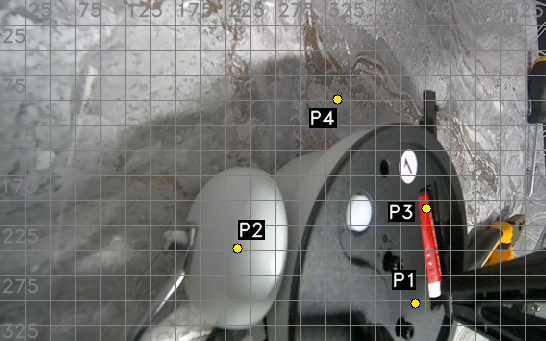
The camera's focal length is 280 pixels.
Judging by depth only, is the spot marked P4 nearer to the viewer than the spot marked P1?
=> no
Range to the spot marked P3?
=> approximately 0.118m
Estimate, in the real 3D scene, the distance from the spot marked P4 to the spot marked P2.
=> approximately 0.097m
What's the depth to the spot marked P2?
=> approximately 0.075m
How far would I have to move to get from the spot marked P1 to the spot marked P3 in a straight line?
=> approximately 0.039m
